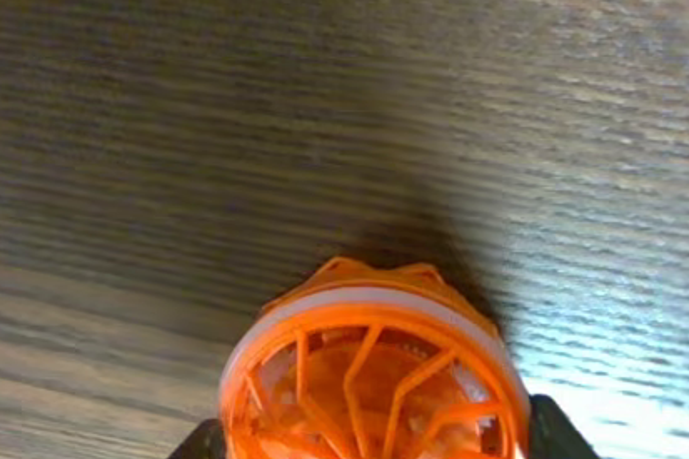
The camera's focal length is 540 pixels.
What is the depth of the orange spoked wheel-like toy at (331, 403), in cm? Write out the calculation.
Actual span ≈ 4.9 cm
Edge pixels: (221, 403), (528, 403)
Apparent span = 528 − 221 = 307 px
Depth = focal length × actual span / apparent span = 540 × 4.9 / 307 = 8.6 cm
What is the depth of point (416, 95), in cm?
9.2
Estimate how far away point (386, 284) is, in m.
0.089
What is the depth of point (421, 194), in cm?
9.7
